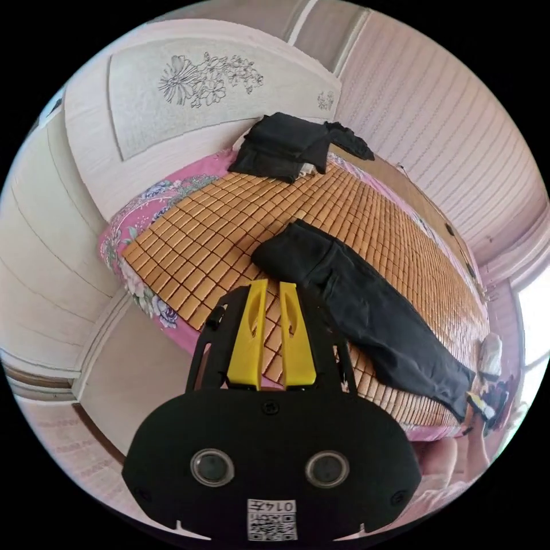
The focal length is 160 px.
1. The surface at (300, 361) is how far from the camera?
Around 68 millimetres.
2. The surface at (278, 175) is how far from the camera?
Around 467 millimetres.
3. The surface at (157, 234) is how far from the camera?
Around 306 millimetres.
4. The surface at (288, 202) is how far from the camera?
Around 437 millimetres.
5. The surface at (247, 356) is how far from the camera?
Around 68 millimetres.
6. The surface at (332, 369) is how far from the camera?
Around 63 millimetres.
